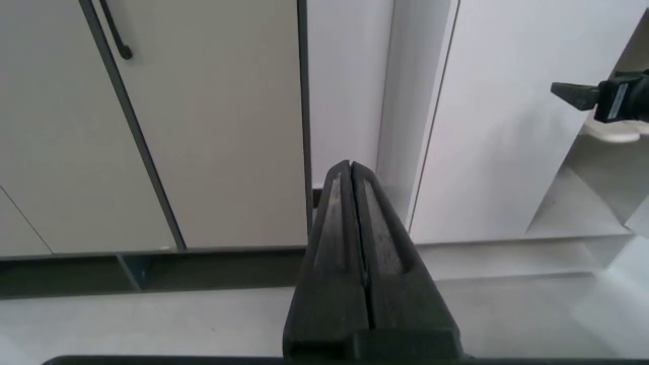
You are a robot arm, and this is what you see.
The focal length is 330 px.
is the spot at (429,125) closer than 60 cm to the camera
yes
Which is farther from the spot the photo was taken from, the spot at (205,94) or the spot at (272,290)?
the spot at (272,290)
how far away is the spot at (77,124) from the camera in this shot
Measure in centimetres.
42.0 cm
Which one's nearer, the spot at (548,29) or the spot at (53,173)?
the spot at (548,29)
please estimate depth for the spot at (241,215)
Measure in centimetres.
53.8 cm
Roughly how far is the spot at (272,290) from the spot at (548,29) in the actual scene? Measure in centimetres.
61.5 cm
